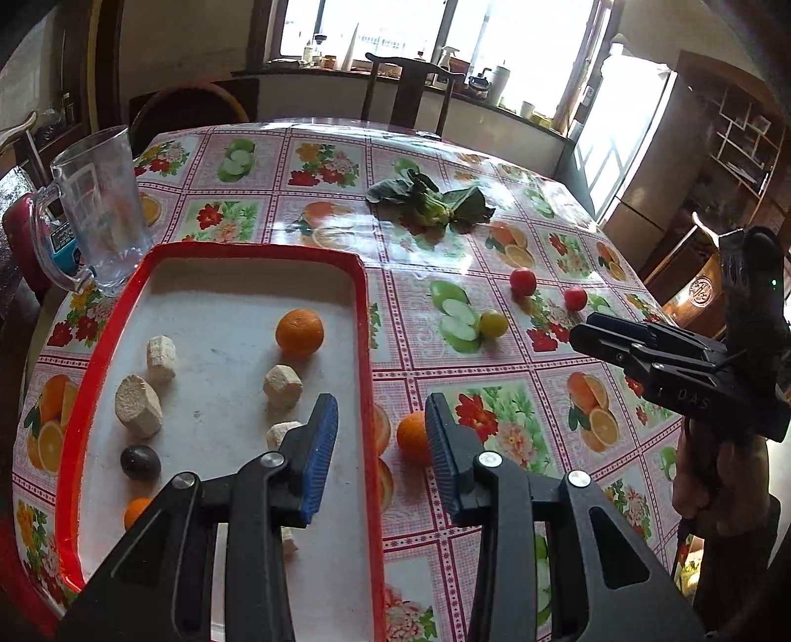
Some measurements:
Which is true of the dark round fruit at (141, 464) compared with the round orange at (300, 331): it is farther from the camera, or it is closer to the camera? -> Closer.
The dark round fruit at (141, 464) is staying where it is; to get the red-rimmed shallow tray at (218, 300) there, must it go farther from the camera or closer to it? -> Closer.
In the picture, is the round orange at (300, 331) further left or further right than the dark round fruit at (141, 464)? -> Right.
